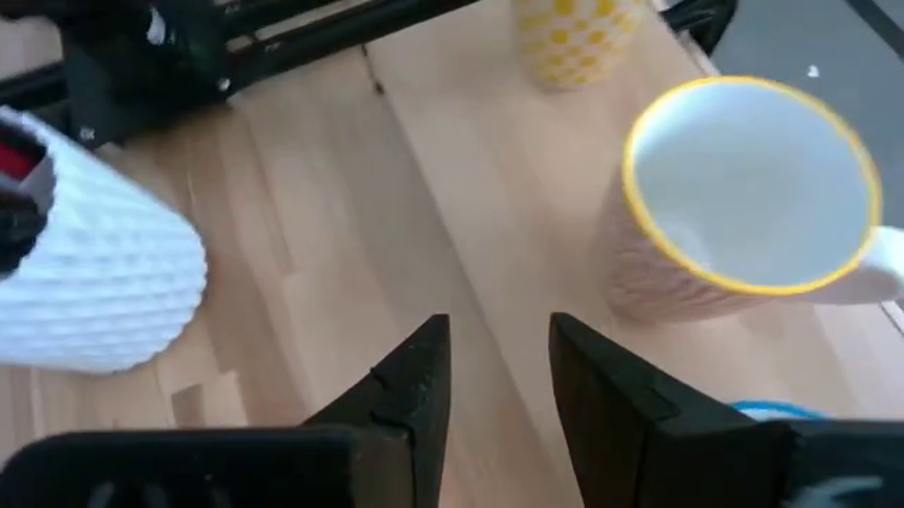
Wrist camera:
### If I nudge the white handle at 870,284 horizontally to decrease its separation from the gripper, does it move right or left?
Left.

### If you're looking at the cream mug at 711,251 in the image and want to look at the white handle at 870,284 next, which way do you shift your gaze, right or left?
Right.

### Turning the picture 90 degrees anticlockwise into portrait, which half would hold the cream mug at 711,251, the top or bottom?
Top.

